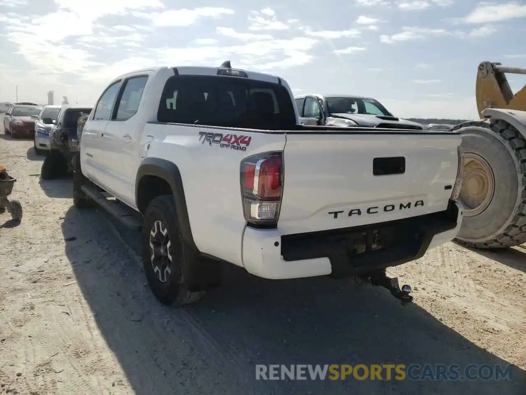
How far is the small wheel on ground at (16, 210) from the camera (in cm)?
624.6
